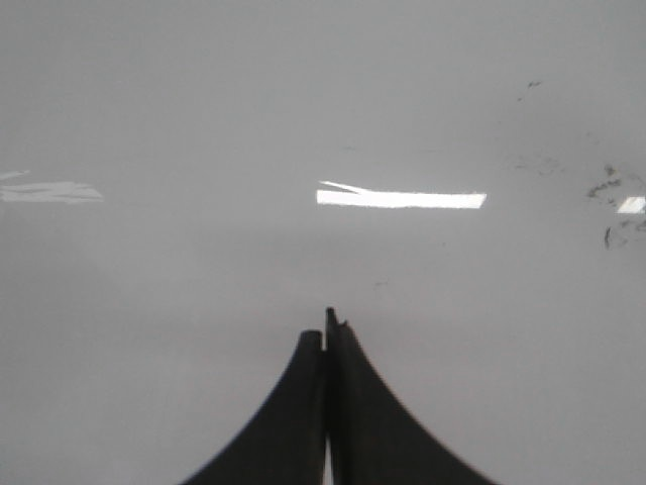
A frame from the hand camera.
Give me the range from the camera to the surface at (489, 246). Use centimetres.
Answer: 35.2 centimetres
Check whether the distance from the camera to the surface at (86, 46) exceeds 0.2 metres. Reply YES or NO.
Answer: YES
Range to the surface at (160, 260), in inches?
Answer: 14.9 inches
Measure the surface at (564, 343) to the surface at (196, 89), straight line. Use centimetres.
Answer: 31.8 centimetres
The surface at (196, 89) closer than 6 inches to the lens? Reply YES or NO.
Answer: NO
